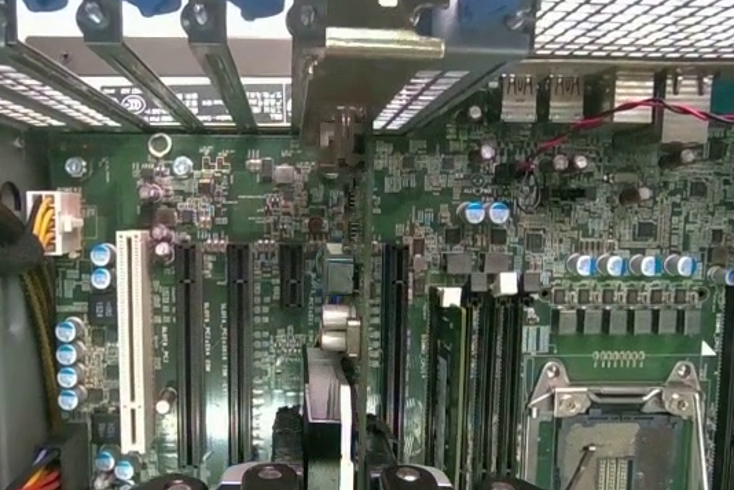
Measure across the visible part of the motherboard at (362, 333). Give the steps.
True span ≈ 26.9 cm
Endpoints: (59, 328), (721, 340)
Span in pixels = √((721 - 59)² + (340 - 328)²) = 662 px
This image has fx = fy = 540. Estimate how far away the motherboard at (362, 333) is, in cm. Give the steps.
Depth = focal length × true span / span in pixels = 540 × 26.9 / 662 = 21.9 cm
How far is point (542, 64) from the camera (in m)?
0.18
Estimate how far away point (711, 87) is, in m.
0.18
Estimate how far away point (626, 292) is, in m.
0.22
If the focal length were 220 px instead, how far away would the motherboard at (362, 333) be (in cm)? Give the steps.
Depth = focal length × true span / span in pixels = 220 × 26.9 / 662 = 8.9 cm
